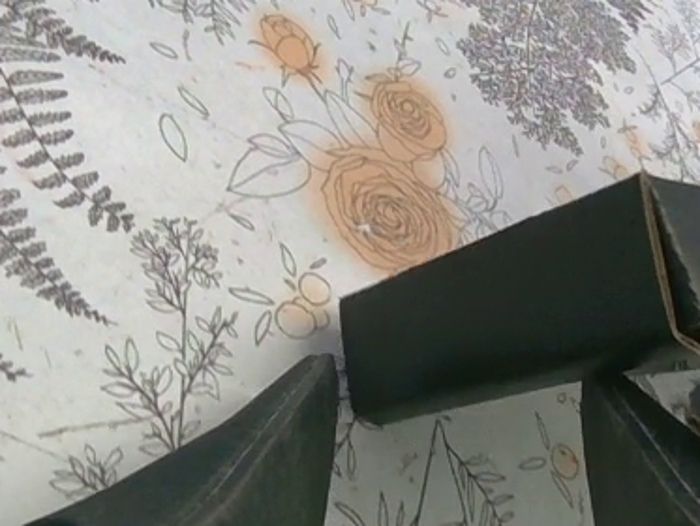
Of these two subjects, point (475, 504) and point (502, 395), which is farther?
point (475, 504)

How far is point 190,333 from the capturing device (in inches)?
6.40

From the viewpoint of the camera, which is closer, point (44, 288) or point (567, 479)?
point (44, 288)

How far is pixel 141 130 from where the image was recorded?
183mm

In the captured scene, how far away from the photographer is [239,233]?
0.596 ft

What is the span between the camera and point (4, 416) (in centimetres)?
13.7

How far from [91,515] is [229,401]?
7.7 centimetres

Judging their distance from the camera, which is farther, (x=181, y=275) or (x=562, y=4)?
(x=562, y=4)

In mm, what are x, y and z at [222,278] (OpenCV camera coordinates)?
(-26, 3, 173)

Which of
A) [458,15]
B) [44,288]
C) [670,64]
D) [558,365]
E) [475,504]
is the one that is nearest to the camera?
[558,365]

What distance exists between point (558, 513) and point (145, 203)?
116 millimetres

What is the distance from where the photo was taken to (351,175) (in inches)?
8.33

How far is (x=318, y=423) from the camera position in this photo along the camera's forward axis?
0.126 meters

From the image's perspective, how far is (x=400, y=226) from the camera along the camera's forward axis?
0.692 feet

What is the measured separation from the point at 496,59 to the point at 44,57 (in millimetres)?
159

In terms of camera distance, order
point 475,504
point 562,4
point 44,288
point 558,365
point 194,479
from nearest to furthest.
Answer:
1. point 194,479
2. point 558,365
3. point 44,288
4. point 475,504
5. point 562,4

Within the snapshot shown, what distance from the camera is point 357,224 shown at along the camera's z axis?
0.203 meters

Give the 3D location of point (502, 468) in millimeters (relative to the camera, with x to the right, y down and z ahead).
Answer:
(36, 48, 184)

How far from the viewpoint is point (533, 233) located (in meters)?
0.130

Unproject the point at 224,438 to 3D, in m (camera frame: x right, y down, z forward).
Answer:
(-0.015, 0.022, 0.105)

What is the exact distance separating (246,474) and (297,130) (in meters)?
0.130

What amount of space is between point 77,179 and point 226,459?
8.9 centimetres

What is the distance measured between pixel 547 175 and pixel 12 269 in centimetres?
16.9
